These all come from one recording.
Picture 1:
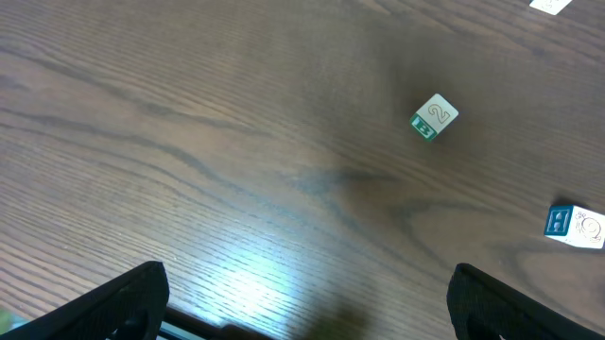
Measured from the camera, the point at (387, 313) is 295 mm away.
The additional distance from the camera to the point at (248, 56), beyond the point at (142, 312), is 268 mm.
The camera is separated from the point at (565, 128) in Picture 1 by 316 mm.
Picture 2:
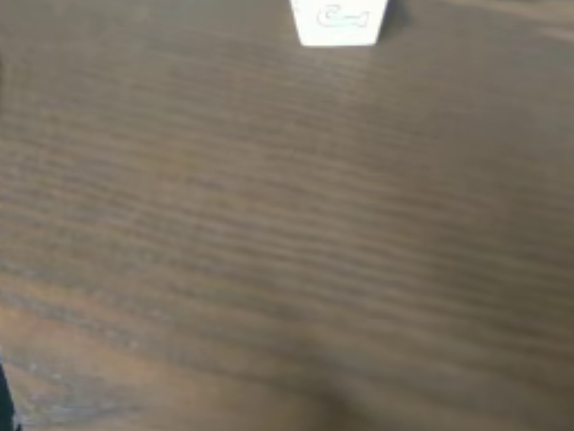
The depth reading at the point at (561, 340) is 224 mm.
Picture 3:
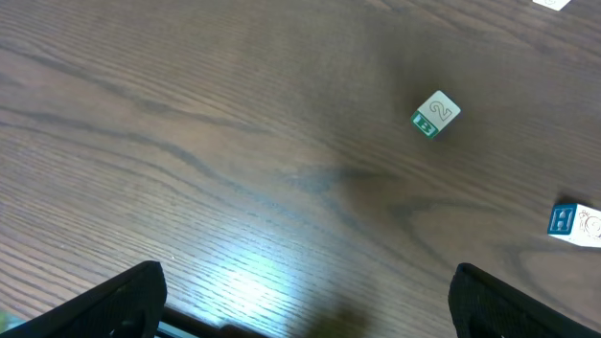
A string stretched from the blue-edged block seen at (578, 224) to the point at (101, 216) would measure 460 mm.
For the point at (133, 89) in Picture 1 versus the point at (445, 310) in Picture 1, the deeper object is the point at (133, 89) in Picture 1.
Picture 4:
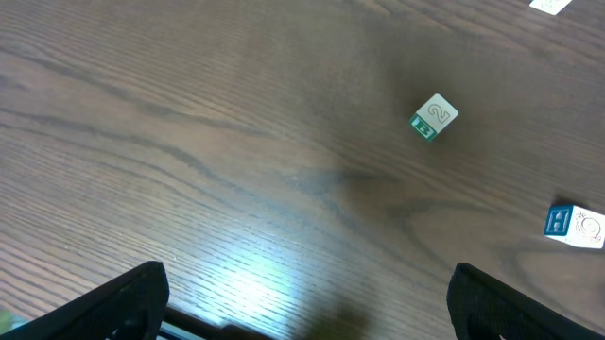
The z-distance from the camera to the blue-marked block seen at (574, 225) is 269 mm.
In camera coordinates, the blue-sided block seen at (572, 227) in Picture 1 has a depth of 269 mm.
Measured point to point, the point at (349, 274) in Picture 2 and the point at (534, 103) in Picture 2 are 105 mm apart.
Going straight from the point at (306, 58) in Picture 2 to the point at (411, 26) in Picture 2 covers 47 mm.
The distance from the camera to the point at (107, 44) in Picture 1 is 365 mm.
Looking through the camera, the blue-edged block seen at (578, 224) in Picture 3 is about 266 mm away.
